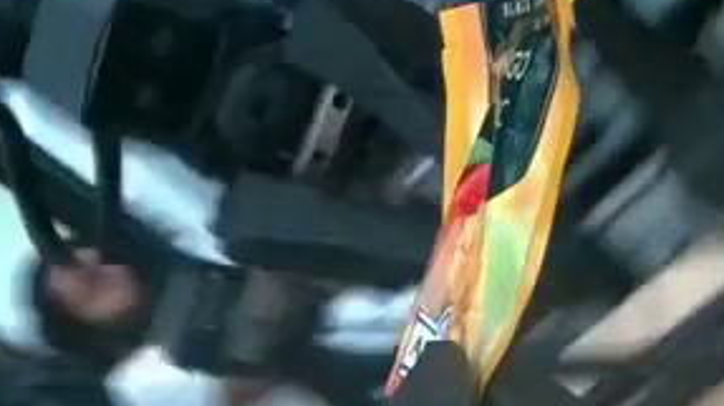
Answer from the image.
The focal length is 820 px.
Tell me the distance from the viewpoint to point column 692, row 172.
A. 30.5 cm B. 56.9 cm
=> B. 56.9 cm
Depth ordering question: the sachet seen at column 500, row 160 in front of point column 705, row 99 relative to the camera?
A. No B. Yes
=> B. Yes
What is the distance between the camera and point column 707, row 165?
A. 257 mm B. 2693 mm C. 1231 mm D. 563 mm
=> D. 563 mm
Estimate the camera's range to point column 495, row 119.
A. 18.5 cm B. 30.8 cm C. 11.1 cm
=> C. 11.1 cm
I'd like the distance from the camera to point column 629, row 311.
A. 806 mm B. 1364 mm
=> A. 806 mm
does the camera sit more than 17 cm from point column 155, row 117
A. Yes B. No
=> A. Yes
